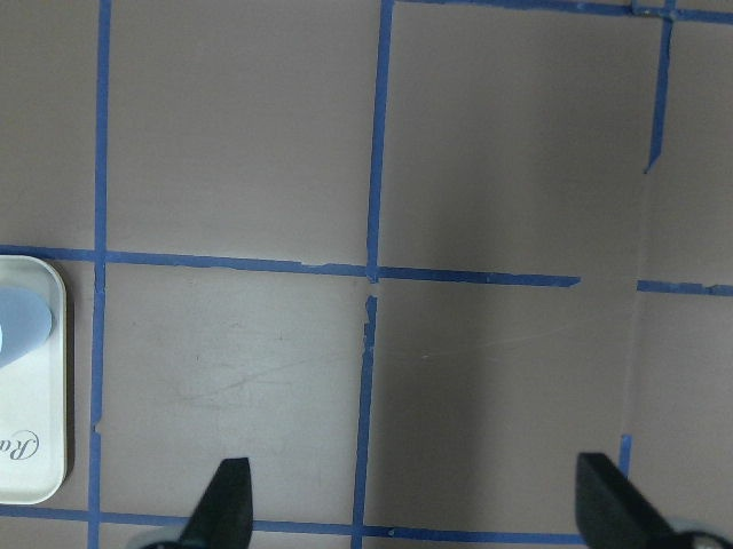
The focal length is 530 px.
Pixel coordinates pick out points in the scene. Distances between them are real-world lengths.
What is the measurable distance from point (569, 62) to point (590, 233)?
15.1 centimetres

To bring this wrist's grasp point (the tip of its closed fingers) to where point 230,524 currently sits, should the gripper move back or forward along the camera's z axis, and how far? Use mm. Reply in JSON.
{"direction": "back", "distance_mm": 35}

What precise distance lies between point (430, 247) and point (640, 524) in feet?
1.215

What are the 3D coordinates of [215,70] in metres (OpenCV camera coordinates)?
(-0.133, -0.179, 0.460)

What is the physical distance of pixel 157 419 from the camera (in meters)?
0.482

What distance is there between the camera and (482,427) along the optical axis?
48.5cm

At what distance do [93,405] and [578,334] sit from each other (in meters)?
0.444

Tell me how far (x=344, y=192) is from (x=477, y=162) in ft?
0.394

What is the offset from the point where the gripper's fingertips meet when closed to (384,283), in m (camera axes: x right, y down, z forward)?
(0.001, -0.052, 0.315)

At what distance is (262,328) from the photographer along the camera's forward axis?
477 mm

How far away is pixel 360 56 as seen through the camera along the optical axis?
0.461 metres

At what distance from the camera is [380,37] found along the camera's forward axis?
18.10 inches

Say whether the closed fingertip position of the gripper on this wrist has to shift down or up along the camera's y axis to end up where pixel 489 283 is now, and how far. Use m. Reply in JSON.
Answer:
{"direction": "up", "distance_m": 0.052}

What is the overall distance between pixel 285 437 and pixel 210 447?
0.069m

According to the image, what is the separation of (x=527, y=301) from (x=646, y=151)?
0.169m

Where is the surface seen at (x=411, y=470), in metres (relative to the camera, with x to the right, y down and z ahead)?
(0.039, 0.178, 0.487)

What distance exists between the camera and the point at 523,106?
0.466 m

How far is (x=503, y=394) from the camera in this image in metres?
0.483

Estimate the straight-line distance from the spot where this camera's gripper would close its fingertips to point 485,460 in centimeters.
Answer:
35.8

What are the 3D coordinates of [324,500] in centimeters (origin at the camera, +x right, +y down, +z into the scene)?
(-4.1, 20.6, 48.9)

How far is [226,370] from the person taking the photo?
1.572 ft

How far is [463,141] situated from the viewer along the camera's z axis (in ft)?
1.533
